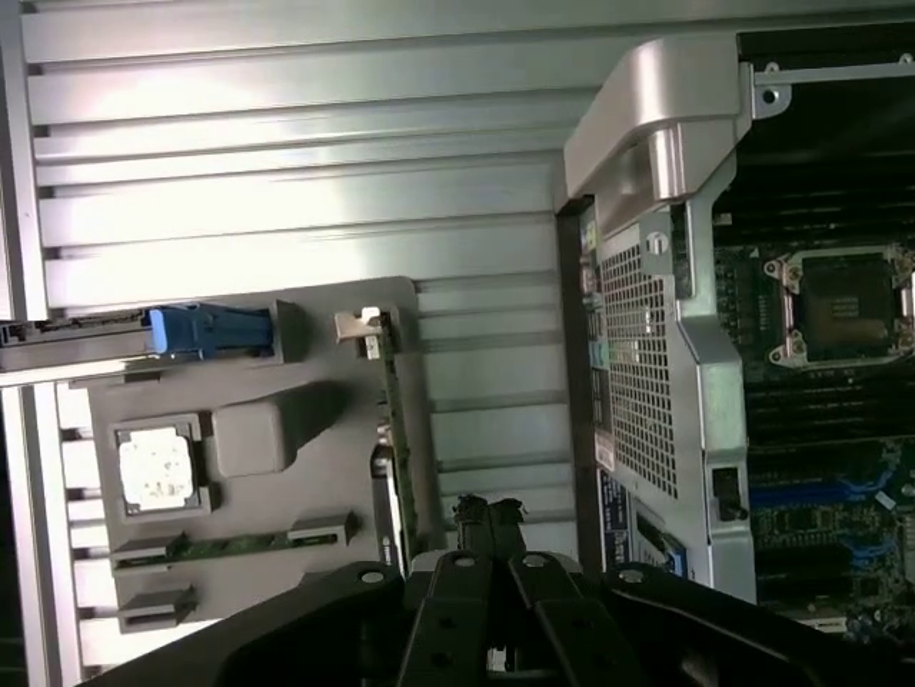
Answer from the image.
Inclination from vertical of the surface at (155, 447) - 85 degrees
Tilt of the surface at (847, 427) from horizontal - 5 degrees
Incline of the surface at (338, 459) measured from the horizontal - 2 degrees
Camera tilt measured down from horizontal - 89 degrees
